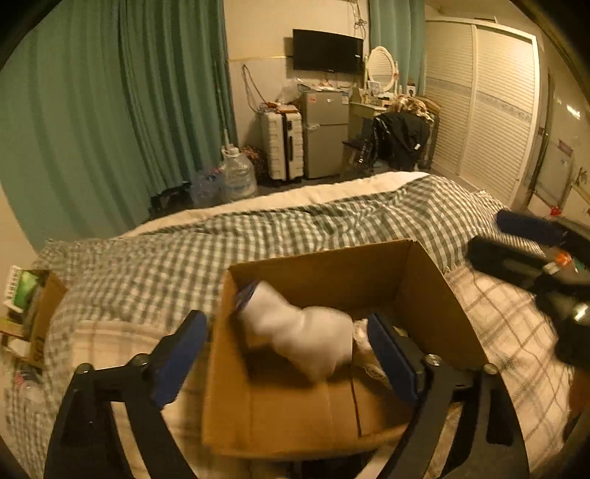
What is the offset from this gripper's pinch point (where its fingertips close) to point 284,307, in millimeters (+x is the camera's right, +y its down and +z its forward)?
(-2, 16, 74)

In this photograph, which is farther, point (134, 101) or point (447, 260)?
point (134, 101)

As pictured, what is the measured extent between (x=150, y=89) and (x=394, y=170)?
2.068 m

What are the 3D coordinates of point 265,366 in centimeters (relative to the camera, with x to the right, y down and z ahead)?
(-2.4, 13.3, 24.1)

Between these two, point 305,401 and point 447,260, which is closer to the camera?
point 305,401

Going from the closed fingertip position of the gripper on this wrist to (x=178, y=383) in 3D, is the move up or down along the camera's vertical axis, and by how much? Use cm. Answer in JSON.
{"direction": "down", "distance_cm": 1.9}

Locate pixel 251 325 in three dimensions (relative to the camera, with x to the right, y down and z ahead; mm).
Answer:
(-31, 65, 192)

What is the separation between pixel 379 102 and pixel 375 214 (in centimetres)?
202.3

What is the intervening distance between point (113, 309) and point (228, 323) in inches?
6.48

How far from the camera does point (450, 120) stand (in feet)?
5.543

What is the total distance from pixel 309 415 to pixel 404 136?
4.579ft

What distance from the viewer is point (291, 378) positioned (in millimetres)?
228

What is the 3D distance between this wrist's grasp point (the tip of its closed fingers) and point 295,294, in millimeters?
133

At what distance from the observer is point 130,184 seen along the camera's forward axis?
4.530 ft

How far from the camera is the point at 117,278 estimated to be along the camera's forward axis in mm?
263

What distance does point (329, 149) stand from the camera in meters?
1.797

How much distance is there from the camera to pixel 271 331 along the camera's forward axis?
193mm

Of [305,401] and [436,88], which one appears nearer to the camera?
[305,401]

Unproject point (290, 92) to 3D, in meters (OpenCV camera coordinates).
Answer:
(0.036, -1.417, 1.651)

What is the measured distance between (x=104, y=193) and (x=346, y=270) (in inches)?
55.10

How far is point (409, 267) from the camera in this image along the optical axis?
0.806 feet

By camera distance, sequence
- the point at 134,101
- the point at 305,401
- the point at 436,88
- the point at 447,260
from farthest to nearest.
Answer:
the point at 436,88 → the point at 134,101 → the point at 447,260 → the point at 305,401

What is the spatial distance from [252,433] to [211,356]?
4.36 inches

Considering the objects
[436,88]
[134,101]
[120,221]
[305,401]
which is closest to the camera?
[305,401]

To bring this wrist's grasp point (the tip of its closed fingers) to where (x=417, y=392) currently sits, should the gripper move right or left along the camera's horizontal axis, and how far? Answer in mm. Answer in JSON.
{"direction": "right", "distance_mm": 46}

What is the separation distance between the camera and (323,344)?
0.658 feet

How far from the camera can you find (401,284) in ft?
0.873
